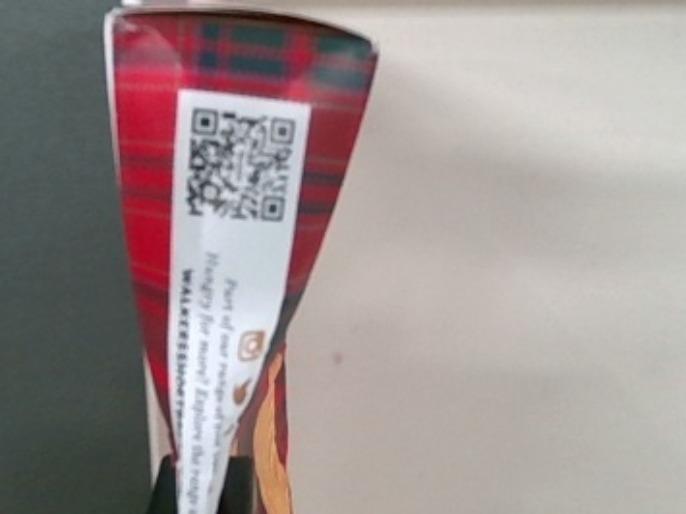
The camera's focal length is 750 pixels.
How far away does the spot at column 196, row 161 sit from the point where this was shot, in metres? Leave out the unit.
0.107
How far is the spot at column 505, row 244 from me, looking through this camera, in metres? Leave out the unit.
0.280
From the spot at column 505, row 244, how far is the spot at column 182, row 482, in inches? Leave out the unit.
7.3
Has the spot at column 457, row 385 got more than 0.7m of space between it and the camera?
no
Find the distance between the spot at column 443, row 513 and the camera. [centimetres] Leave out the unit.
30.4
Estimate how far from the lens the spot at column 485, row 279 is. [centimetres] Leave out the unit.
28.2
